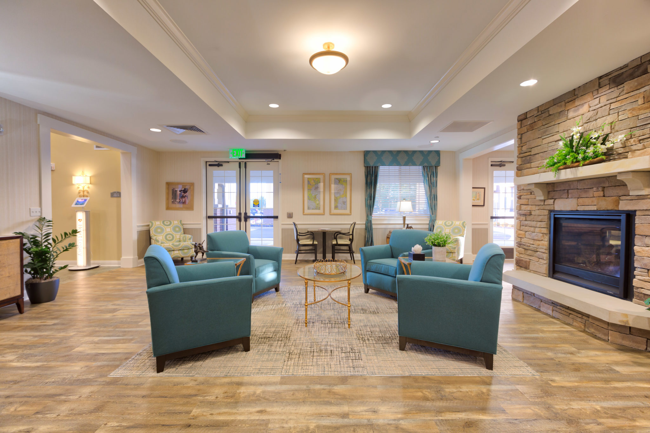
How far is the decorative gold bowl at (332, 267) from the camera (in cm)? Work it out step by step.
Edge pixels: (313, 266), (346, 266)
Actual span ≈ 36.9 cm
Span in pixels = 346 - 313 = 33 px
Focal length ≈ 280 px
Distance = focal length * actual span / span in pixels = 280 * 36.9 / 33 = 313.1 cm
